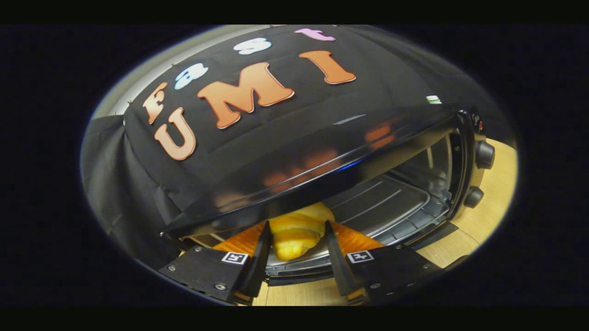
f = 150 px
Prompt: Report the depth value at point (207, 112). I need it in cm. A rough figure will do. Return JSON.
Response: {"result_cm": 57}

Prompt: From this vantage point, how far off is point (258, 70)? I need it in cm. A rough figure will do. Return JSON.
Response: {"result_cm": 52}

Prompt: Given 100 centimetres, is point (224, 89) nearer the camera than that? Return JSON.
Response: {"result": true}

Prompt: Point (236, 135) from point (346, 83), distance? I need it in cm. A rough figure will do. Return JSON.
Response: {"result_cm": 59}

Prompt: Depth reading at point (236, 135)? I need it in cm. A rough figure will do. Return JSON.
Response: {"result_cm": 62}

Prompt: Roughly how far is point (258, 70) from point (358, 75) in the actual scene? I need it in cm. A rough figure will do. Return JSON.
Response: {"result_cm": 48}

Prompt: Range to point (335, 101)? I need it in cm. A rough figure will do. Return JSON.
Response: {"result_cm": 59}

